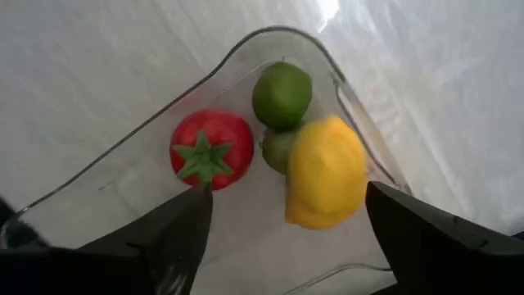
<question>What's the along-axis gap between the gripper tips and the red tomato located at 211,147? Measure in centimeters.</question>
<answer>About 8 centimeters, forward only.</answer>
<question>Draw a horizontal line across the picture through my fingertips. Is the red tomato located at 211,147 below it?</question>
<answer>No.</answer>
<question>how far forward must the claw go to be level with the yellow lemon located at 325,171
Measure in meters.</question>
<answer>About 0.07 meters, forward only.</answer>
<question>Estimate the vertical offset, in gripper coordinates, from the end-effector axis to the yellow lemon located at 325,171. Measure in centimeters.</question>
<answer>The gripper should go 2 centimeters down.</answer>
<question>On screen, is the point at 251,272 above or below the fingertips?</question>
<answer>The point at 251,272 appears below the fingertips in the photo.</answer>
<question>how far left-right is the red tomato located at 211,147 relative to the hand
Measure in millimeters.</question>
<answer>That's 49 millimeters left.</answer>
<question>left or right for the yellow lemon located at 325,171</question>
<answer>For the yellow lemon located at 325,171, it's right.</answer>
